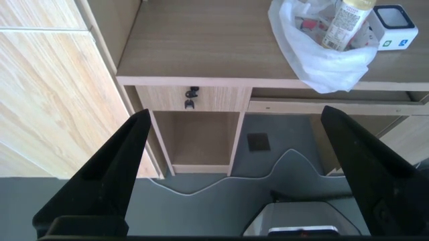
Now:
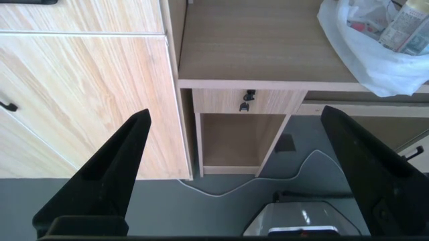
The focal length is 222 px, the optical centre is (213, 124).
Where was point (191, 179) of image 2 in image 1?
[161, 177]
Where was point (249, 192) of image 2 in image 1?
[220, 191]
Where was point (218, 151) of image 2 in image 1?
[188, 150]
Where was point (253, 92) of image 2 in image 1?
[197, 89]
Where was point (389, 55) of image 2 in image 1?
[319, 51]
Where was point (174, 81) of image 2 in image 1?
[113, 78]
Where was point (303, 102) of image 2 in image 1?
[252, 99]
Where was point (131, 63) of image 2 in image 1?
[63, 59]
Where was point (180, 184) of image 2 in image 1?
[152, 183]
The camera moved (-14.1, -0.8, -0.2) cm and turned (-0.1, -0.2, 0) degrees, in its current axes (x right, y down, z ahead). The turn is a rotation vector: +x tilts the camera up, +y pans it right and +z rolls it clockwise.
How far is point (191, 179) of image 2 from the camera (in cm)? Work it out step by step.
In image 1: (161, 177)
Lens distortion: small
Without the rotation = (161, 177) rotated by (0.1, 0.2, 0) degrees = (162, 177)
Disparity in x = 162 - 191 = -29 px
Pixels from centre = 162 - 213 = -51 px
Depth = (focal length * move right - pixels from centre * move ahead) / disparity = (222 * (-14.1) - (-51) * (-0.2)) / (-29) = (-3130.2 - 10.2) / (-29) = -3140.4 / (-29) = 108.3 cm
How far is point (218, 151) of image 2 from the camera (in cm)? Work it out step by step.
In image 1: (188, 150)
Lens distortion: small
Without the rotation = (188, 150) rotated by (0.1, 0.2, 0) degrees = (189, 150)
Disparity in x = 189 - 218 = -29 px
Pixels from centre = 189 - 213 = -24 px
Depth = (focal length * move right - pixels from centre * move ahead) / disparity = (222 * (-14.1) - (-24) * (-0.2)) / (-29) = (-3130.2 - 4.8) / (-29) = -3135 / (-29) = 108.1 cm
